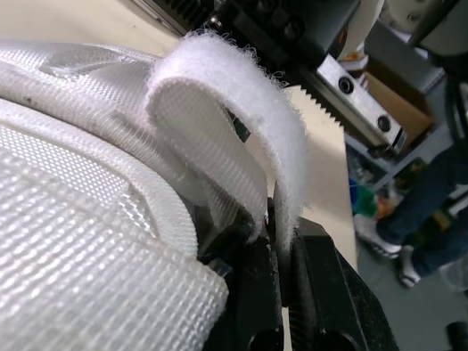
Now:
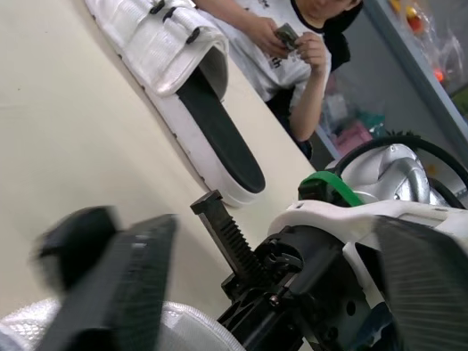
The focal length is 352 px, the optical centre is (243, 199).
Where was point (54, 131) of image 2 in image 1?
out of view
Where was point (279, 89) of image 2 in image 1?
out of view
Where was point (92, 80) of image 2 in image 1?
out of view
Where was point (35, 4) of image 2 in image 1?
out of view
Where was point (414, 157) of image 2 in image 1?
out of view
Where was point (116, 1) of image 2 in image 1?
out of view
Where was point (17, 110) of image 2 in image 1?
out of view
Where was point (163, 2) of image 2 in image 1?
out of view
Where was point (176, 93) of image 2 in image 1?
out of view
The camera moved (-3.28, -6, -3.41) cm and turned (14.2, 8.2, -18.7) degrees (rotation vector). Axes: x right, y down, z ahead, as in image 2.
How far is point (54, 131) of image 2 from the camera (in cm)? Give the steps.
Match in image 1: out of view, so can't triangulate
Estimated depth ≈ 19.6 cm
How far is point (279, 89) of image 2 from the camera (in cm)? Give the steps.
Match in image 1: out of view, so can't triangulate
Estimated depth ≈ 118.0 cm
